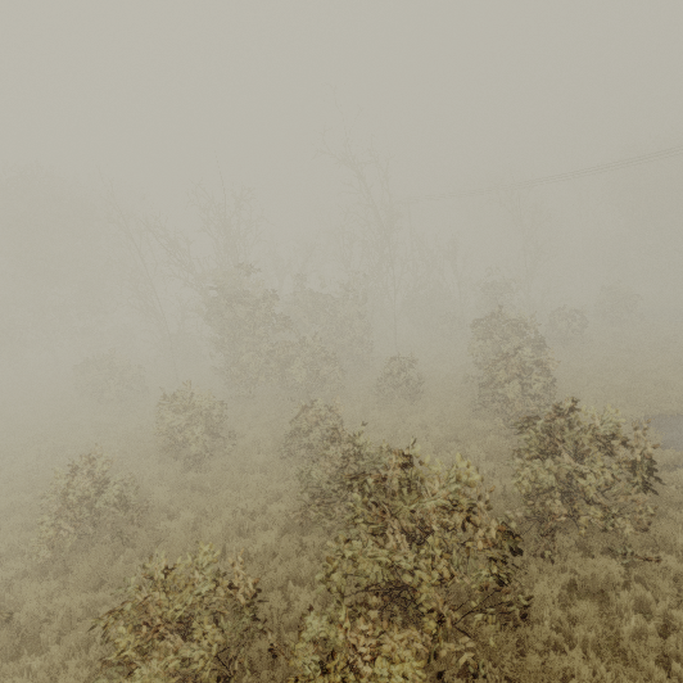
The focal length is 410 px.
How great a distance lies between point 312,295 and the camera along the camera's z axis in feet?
72.8

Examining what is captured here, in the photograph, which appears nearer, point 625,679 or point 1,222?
point 625,679

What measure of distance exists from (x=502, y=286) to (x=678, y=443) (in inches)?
626

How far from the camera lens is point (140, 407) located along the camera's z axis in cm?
1846

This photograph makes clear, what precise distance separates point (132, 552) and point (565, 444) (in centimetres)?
942

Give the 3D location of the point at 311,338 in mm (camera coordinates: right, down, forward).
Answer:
(-1372, -156, 18942)

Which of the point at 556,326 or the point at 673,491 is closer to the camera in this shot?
the point at 673,491

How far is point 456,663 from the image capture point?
16.0 ft

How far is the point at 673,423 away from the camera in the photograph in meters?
13.8

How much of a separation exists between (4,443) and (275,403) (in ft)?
35.5

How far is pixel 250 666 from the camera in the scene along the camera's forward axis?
6.54 metres

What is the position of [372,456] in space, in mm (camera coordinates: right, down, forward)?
(680, 2449, 8849)

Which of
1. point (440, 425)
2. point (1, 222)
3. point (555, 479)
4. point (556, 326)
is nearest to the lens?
point (555, 479)

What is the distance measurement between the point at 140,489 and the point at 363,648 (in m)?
9.18

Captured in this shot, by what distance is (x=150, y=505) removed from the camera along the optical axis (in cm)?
1086

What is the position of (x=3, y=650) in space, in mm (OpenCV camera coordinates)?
(-5529, 5046, 6943)

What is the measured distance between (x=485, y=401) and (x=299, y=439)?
23.0 feet

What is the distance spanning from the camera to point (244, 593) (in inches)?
234

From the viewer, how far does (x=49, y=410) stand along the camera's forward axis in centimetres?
2047

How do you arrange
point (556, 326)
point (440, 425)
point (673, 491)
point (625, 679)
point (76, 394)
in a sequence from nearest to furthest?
point (625, 679)
point (673, 491)
point (440, 425)
point (76, 394)
point (556, 326)

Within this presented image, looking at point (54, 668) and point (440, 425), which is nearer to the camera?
point (54, 668)

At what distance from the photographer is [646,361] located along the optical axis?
66.3 ft
